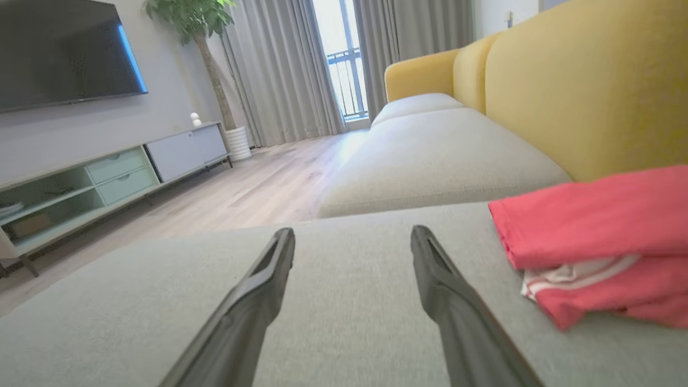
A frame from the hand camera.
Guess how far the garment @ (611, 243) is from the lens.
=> 20.3cm
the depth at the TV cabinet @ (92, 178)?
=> 181.4cm
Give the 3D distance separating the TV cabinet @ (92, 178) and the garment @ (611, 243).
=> 242.1cm
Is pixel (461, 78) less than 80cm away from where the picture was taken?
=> no
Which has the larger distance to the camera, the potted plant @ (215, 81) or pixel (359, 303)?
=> the potted plant @ (215, 81)
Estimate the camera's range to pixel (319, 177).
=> 211.7cm
